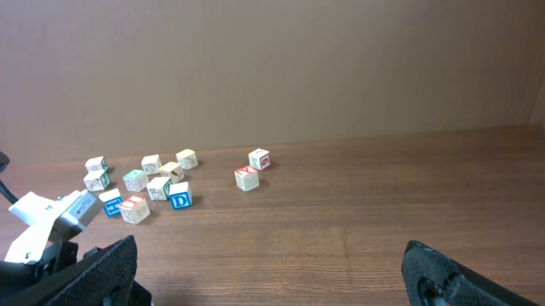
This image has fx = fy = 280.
Quick check: width of the blue-marked cube seen at (180, 191) in inches? Digits only.
1.4
Which of these two is further from the camera: the pale block seen at (171, 170), the wooden cube seen at (133, 207)?
pale block
What is the depth value of the blue-marked cube seen at (180, 191) in inches? Digits only.
17.2
